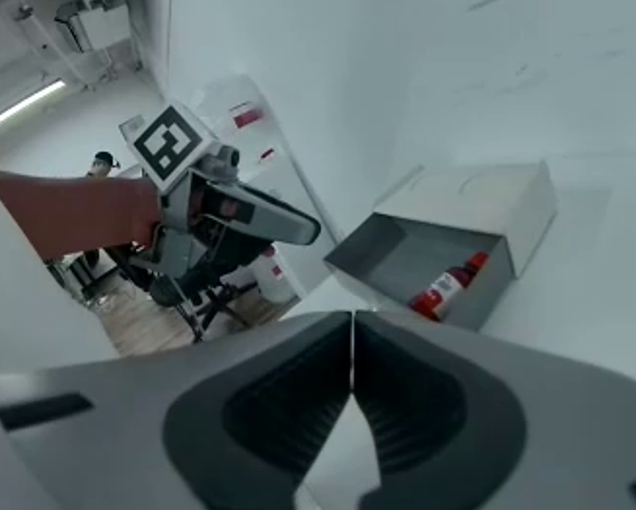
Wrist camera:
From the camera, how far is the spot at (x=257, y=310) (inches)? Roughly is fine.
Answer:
Roughly 74 in from the viewpoint.
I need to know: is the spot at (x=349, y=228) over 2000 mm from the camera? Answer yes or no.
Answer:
No
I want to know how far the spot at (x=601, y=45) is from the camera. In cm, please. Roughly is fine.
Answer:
Approximately 22 cm.
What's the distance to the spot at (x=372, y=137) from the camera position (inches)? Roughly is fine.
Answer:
About 30 in.
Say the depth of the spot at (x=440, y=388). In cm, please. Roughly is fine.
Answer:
The depth is 7 cm.
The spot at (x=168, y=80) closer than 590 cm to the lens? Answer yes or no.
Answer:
Yes
